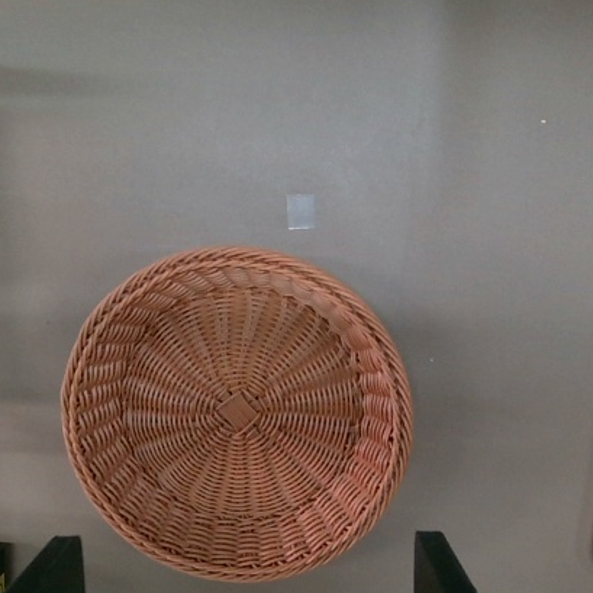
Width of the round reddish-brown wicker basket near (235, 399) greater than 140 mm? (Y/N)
Y

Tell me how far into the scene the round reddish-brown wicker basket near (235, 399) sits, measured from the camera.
about 20.0 in

